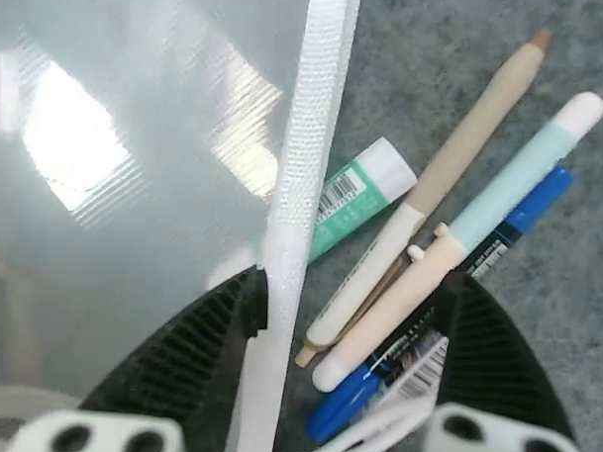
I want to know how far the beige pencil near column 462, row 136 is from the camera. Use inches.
5.7 inches.
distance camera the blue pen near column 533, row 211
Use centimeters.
15.0 centimeters.
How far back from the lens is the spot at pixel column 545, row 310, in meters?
0.165 meters.
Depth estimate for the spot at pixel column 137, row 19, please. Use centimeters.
14.5 centimeters.
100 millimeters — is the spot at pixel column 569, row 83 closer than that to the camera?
Nope.
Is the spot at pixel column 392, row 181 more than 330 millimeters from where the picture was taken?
Nope.
